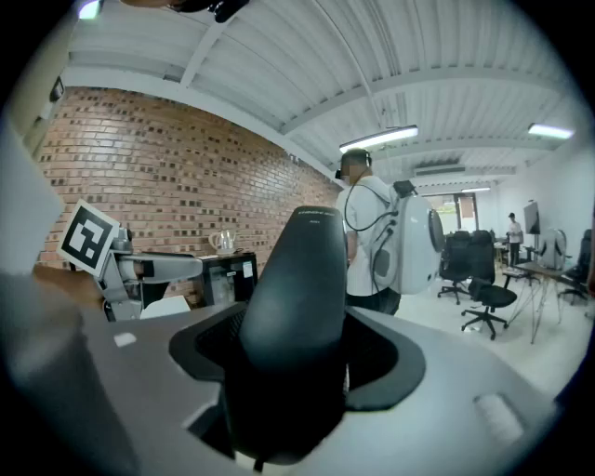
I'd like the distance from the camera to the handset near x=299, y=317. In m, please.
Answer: ~0.077 meters.
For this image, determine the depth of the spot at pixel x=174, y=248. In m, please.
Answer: ~0.772 meters.
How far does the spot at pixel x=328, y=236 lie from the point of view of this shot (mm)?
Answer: ~116 millimeters.
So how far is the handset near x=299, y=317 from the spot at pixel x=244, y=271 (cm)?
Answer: ~66.3 centimeters.
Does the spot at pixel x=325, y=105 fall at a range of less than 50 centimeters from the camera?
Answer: No.
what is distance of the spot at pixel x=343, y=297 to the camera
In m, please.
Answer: ~0.088 meters.
